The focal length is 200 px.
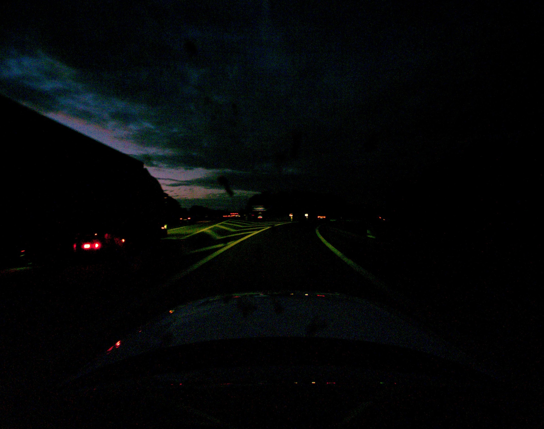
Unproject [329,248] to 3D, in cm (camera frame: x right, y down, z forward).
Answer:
(241, 154, 906)

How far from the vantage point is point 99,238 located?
704 cm

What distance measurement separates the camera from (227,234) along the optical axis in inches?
544

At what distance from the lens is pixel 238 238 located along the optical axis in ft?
38.5

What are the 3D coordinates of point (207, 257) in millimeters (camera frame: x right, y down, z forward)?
(-2358, 1490, 6997)

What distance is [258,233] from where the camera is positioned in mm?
14651

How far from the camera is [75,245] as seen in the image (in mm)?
5798

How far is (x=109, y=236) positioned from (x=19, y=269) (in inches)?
97.4

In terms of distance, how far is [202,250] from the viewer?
834cm

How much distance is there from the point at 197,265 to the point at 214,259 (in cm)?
93

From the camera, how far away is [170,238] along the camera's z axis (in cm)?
1315

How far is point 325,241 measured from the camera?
450 inches

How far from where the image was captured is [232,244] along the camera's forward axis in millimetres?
9693

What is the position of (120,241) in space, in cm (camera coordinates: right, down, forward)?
(-613, 110, 806)
